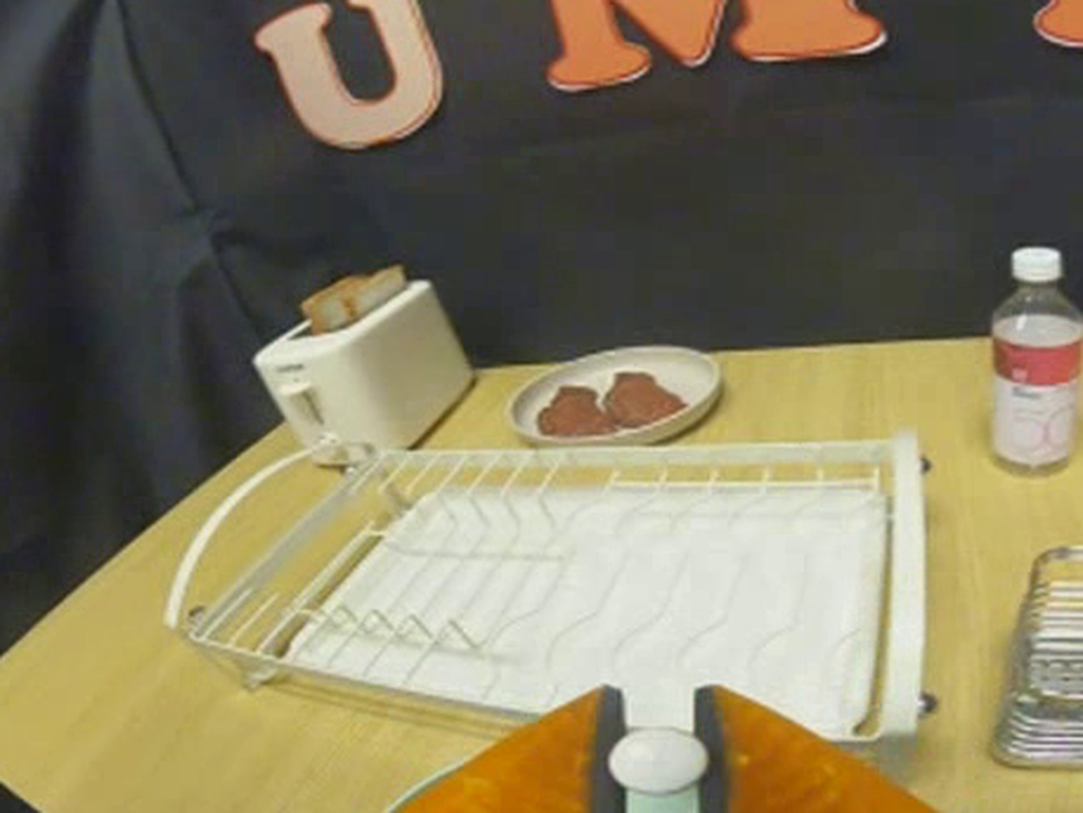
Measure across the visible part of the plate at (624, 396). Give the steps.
Physical size ≈ 19.6 cm
Edge pixels: (511, 406), (720, 388)
Size in pixels = √((720 - 511)² + (406 - 388)²) = 210 px
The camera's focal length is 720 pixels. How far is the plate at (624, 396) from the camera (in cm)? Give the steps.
Distance from the camera = focal length × physical size / size in pixels = 720 × 19.6 / 210 = 67.2 cm
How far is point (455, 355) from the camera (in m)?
0.749
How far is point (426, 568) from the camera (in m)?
0.504
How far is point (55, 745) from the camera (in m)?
0.411
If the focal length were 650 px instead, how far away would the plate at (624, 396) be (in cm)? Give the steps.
Distance from the camera = focal length × physical size / size in pixels = 650 × 19.6 / 210 = 60.7 cm
